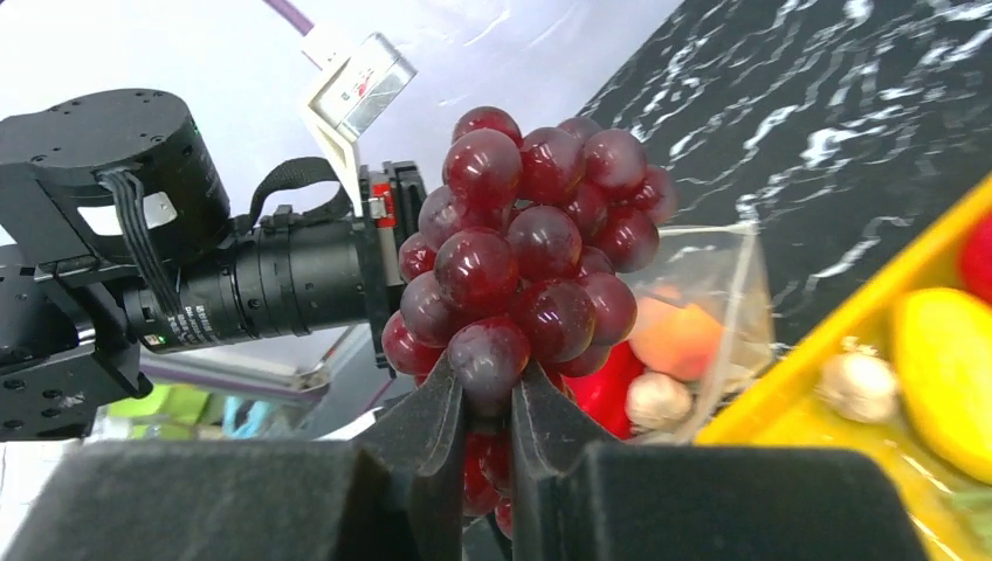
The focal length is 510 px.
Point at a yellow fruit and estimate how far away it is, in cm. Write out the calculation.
Location: (942, 318)
Opposite edges: (942, 288), (942, 457)
Span in pixels = 457 - 288 = 169 px
True span ≈ 10.4 cm
Distance = focal length × true span / span in pixels = 510 × 10.4 / 169 = 31.4 cm
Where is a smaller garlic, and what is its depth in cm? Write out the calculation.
Location: (659, 400)
Opposite edges: (628, 392), (688, 412)
Span in pixels = √((688 - 628)² + (412 - 392)²) = 63 px
True span ≈ 4.7 cm
Distance = focal length × true span / span in pixels = 510 × 4.7 / 63 = 38.0 cm
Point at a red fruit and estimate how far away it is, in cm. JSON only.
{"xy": [552, 149], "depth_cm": 13.6}
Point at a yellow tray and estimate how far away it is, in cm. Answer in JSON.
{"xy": [776, 415], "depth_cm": 38.3}
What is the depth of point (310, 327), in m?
0.249
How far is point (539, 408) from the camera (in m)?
0.093
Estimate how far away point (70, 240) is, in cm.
19.3
